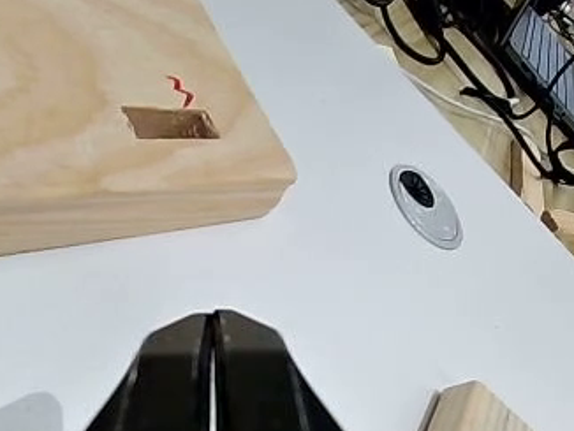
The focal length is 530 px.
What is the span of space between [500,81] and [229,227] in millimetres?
498

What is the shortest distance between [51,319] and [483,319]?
0.23 metres

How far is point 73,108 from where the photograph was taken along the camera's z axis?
0.15 meters

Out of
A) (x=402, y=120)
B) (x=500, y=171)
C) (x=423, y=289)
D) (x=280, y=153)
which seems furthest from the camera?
(x=500, y=171)

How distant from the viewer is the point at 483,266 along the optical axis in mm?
330

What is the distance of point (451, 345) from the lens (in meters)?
0.26

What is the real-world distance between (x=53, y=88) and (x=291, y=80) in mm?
169

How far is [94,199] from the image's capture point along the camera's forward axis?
5.65 inches

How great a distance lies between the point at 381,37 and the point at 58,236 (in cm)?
37.9

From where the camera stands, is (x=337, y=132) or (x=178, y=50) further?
(x=337, y=132)

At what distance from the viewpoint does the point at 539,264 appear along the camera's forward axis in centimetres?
38.5

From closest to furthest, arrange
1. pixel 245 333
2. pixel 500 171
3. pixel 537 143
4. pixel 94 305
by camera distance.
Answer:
pixel 245 333 → pixel 94 305 → pixel 500 171 → pixel 537 143

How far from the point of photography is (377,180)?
0.30 metres

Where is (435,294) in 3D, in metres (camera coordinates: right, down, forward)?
(0.073, 0.040, 0.276)

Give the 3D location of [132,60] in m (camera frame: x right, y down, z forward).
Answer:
(-0.052, -0.052, 0.184)

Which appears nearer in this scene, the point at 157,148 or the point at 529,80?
the point at 157,148

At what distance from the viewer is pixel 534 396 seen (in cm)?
28.3

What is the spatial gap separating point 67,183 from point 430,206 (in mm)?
236

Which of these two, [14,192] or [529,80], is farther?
[529,80]

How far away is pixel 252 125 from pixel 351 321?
0.286 ft

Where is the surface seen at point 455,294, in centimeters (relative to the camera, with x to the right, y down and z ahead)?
(8.7, 4.2, 29.0)

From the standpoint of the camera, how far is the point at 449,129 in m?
0.42

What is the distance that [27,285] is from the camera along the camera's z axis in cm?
13.7
